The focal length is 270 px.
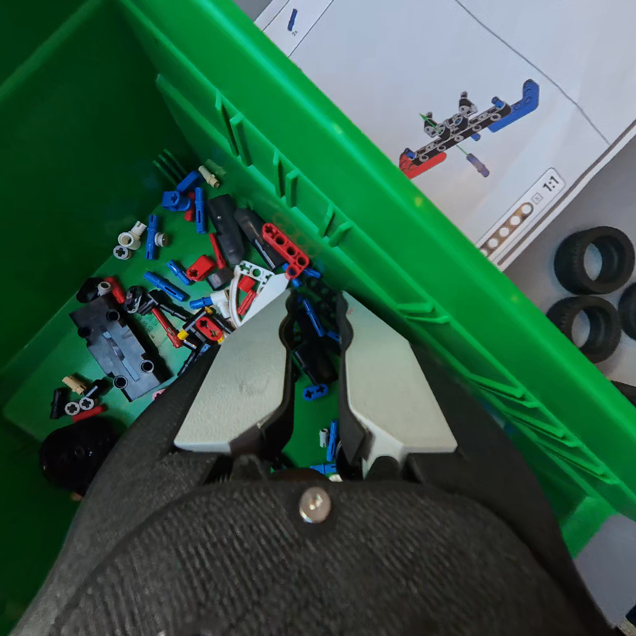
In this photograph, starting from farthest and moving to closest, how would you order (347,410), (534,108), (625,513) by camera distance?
(534,108), (625,513), (347,410)

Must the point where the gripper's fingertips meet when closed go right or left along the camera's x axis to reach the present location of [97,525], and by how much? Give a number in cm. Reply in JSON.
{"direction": "left", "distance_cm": 4.1}

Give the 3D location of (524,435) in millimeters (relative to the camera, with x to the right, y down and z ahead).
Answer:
(103, 59, 133)

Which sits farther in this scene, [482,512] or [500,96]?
[500,96]

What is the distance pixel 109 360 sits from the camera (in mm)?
144

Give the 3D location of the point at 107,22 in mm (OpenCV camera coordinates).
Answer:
(-63, -89, 80)

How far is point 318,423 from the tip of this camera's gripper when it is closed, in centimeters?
8.1

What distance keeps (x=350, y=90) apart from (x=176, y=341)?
170 mm

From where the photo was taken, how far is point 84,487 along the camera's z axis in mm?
142

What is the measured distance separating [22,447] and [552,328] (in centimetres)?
24.3

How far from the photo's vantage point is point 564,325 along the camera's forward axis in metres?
0.166

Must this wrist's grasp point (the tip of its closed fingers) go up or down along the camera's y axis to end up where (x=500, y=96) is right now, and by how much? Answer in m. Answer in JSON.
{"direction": "up", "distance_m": 0.105}

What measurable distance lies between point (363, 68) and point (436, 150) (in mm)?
60

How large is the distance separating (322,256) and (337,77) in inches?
4.18

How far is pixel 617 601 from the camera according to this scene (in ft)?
0.643

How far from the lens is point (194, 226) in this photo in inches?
6.02

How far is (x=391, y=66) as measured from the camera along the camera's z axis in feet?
0.480

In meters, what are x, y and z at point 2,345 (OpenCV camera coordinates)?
(-0.158, 0.014, 0.134)

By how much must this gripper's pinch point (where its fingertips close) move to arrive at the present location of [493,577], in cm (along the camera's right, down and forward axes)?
(2.7, 5.5, -11.1)

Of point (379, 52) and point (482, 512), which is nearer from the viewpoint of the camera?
point (482, 512)

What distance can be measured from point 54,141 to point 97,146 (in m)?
0.014

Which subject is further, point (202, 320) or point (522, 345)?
point (202, 320)

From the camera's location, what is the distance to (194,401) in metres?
0.074

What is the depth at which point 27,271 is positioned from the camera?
117 mm

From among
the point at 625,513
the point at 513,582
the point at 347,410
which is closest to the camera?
the point at 513,582

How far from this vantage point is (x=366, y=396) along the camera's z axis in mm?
76

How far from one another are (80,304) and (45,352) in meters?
0.032
